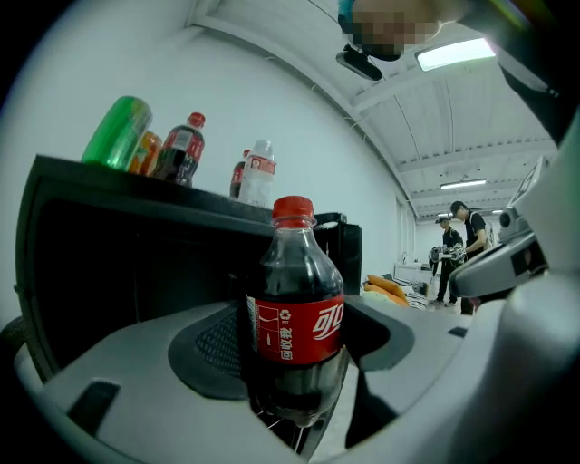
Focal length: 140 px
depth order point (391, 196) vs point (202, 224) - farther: point (391, 196)
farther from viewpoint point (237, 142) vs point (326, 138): point (326, 138)
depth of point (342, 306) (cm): 6.9
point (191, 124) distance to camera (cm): 15.5
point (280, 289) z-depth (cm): 6.3
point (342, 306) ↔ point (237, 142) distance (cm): 89.7
